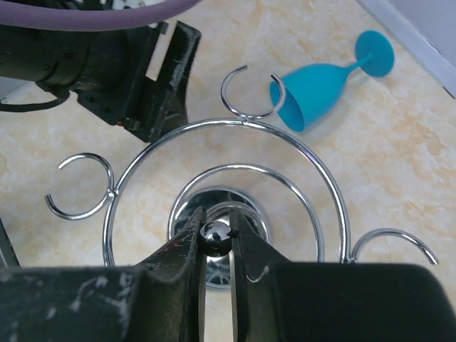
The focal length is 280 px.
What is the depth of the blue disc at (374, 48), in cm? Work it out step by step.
Physical size ≈ 6.9 cm
Opposite edges: (374, 31), (374, 76)
Size in the image = 76 − 31 = 45 px
Depth = focal length × physical size ÷ size in the image = 280 × 6.9 ÷ 45 = 42.9 cm
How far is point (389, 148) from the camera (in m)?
0.424
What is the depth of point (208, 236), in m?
0.108
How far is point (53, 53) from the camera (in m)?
0.159
